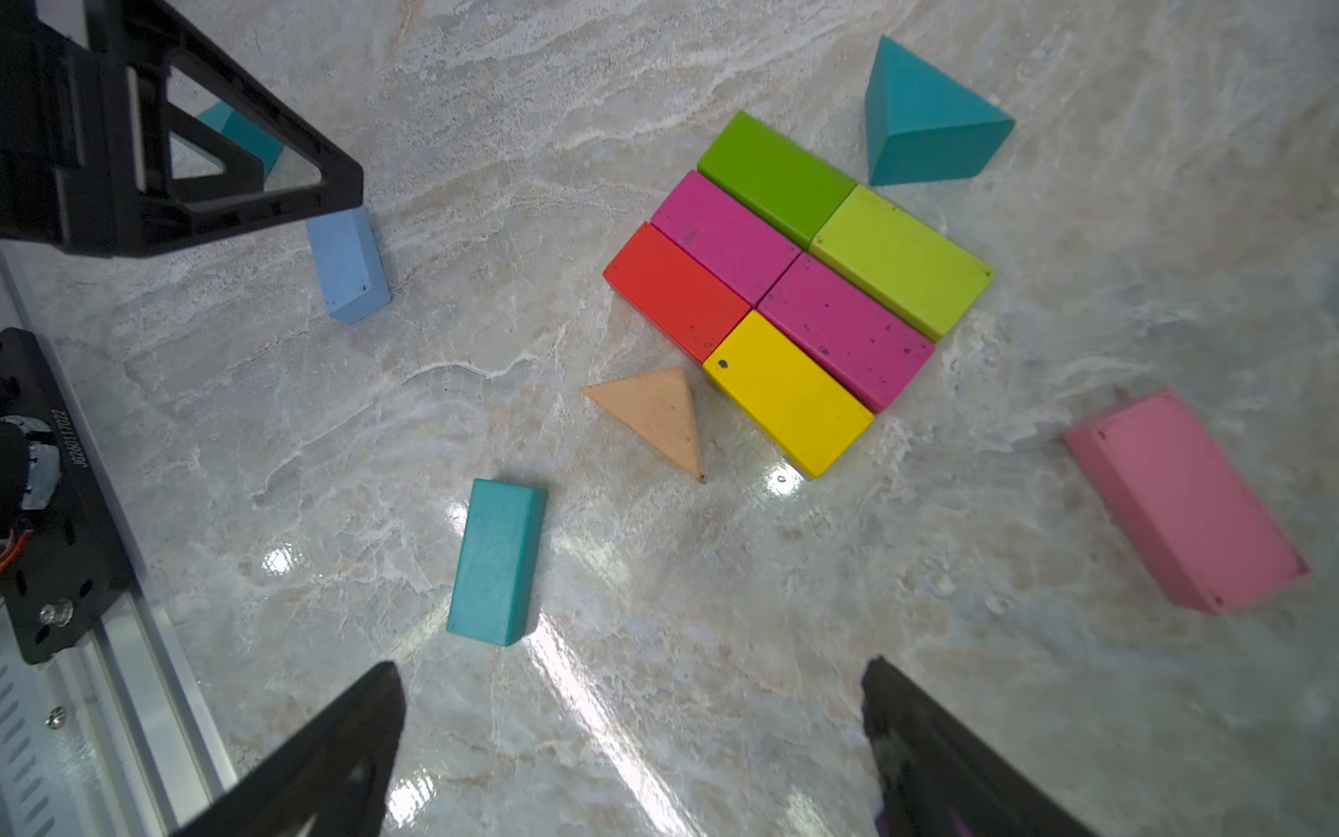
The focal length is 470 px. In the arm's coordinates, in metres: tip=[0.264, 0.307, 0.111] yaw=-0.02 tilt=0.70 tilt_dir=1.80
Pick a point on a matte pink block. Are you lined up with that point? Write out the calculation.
Matte pink block: at (853, 335)
Where the gripper would land if lowered straight down: (691, 606)
Error right in the picture ≈ 0.065 m
Error up in the picture ≈ 0.097 m
Picture right, in the arm's axes = (cos(yaw), sin(yaw)) = (cos(-0.02), sin(-0.02)) = (1.000, -0.020)
Picture up, in the arm's axes = (-sin(yaw), cos(yaw)) = (0.020, 1.000)
Move = error right × picture right + error up × picture up = 0.065 × (1.000, -0.020) + 0.097 × (0.020, 1.000) = (0.067, 0.096) m
Goal = tip + move = (0.264, 0.307) + (0.067, 0.096) = (0.331, 0.403) m
Length of the move = √(0.067² + 0.096²) = 0.117 m
Lined up (within 0.02 m)? 0.117 ≥ 0.02, so no
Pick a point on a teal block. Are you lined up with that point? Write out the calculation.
Teal block: at (495, 570)
Where the gripper would land if lowered straight down: (691, 606)
Error right in the picture ≈ -0.080 m
Error up in the picture ≈ 0.012 m
Picture right, in the arm's axes = (cos(yaw), sin(yaw)) = (cos(-0.02), sin(-0.02)) = (1.000, -0.020)
Picture up, in the arm's axes = (-sin(yaw), cos(yaw)) = (0.020, 1.000)
Move = error right × picture right + error up × picture up = -0.080 × (1.000, -0.020) + 0.012 × (0.020, 1.000) = (-0.080, 0.014) m
Goal = tip + move = (0.264, 0.307) + (-0.080, 0.014) = (0.184, 0.321) m
Length of the move = √((-0.080)² + 0.014²) = 0.081 m
Lined up (within 0.02 m)? 0.081 ≥ 0.02, so no
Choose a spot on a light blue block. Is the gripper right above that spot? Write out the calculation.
Light blue block: at (346, 257)
Where the gripper would land if lowered straight down: (691, 606)
Error right in the picture ≈ -0.172 m
Error up in the picture ≈ 0.154 m
Picture right, in the arm's axes = (cos(yaw), sin(yaw)) = (cos(-0.02), sin(-0.02)) = (1.000, -0.020)
Picture up, in the arm's axes = (-sin(yaw), cos(yaw)) = (0.020, 1.000)
Move = error right × picture right + error up × picture up = -0.172 × (1.000, -0.020) + 0.154 × (0.020, 1.000) = (-0.169, 0.157) m
Goal = tip + move = (0.264, 0.307) + (-0.169, 0.157) = (0.095, 0.464) m
Length of the move = √((-0.169)² + 0.157²) = 0.231 m
Lined up (within 0.02 m)? 0.231 ≥ 0.02, so no
